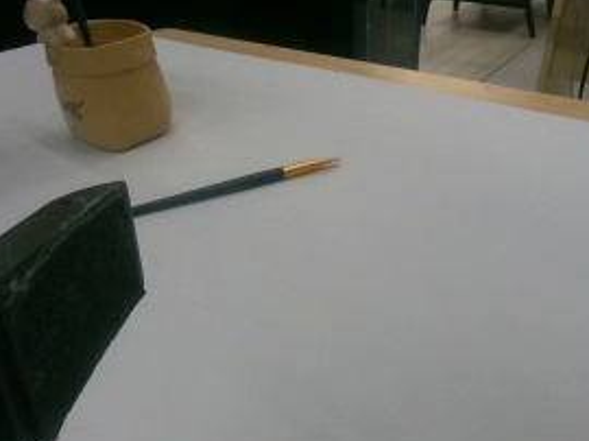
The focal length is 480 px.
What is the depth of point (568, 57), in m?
1.44
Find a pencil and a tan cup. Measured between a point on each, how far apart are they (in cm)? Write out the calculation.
Pencil: at (265, 177), depth ~ 30.5 cm
Tan cup: at (110, 86), depth ~ 32.4 cm
Offset in the image plane ~ 12.7 cm
Depth offset = 32.4 - 30.5 = 1.9 cm
Straight-line distance = sqrt(offset in the image plane**2 + depth offset**2) = sqrt(12.7**2 + 1.9**2) = 12.8 cm
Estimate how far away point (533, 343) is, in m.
0.20
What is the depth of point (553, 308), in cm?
21.0
